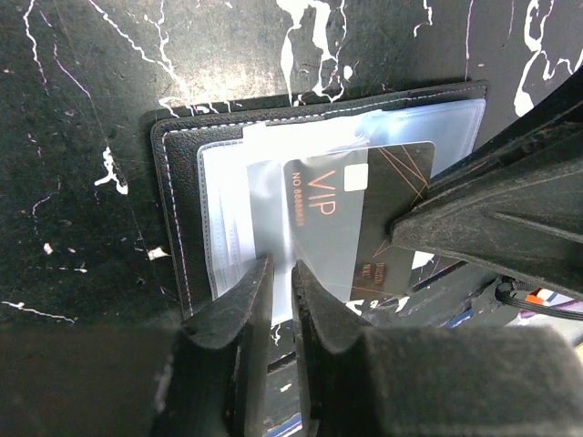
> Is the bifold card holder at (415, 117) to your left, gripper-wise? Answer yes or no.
No
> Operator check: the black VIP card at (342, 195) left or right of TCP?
To bring the tool in line with the black VIP card at (342, 195), nudge it right.
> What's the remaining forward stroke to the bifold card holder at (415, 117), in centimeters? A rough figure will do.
The forward distance from the fingertips along the approach axis to the bifold card holder at (415, 117) is 6 centimeters.
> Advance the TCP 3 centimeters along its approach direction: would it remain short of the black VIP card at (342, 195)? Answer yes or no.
No
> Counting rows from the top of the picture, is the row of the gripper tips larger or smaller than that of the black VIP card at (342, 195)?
The row number is larger for the gripper tips.
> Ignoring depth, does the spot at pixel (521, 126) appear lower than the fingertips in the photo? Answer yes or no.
No.
